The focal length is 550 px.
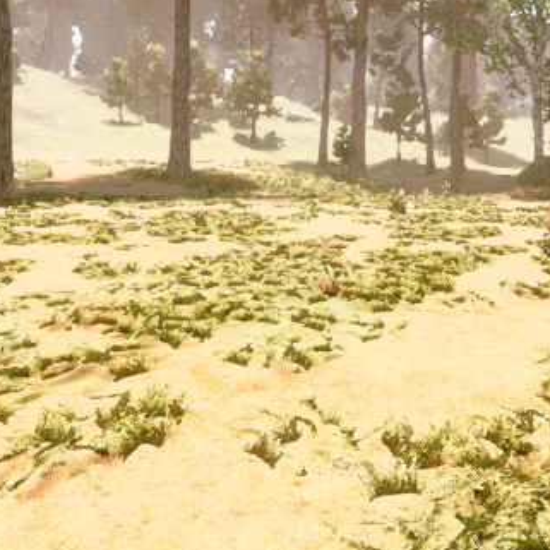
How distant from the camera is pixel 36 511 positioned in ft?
9.26

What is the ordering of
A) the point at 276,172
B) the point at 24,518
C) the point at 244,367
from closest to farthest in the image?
the point at 24,518, the point at 244,367, the point at 276,172

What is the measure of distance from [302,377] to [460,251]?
5405mm

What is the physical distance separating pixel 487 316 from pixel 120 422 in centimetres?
372

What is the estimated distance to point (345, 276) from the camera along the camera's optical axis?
7.28 meters

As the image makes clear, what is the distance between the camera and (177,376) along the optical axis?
13.9 feet

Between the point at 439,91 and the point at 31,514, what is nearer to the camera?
the point at 31,514

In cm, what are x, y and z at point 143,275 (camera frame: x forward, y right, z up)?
(732, -163, 6)

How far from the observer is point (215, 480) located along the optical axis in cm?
299

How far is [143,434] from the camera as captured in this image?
3.37m

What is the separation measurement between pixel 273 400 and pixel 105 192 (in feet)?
72.5

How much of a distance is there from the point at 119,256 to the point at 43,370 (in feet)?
15.2

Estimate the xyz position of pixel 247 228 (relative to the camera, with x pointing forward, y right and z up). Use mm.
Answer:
(11524, -528, 1017)

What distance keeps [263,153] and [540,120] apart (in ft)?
75.7

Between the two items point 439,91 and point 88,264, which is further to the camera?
point 439,91

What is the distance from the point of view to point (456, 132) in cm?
3784

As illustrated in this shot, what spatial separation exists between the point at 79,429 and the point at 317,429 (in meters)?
1.37

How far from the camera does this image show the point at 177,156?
95.4 feet

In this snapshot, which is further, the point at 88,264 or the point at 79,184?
the point at 79,184

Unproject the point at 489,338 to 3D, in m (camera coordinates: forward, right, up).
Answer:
(4.88, 1.93, -0.55)

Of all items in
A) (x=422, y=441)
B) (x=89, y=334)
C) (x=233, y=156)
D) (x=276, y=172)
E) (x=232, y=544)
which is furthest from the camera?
(x=233, y=156)

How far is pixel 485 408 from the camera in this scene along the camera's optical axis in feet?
11.8

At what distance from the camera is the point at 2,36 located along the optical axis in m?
20.5
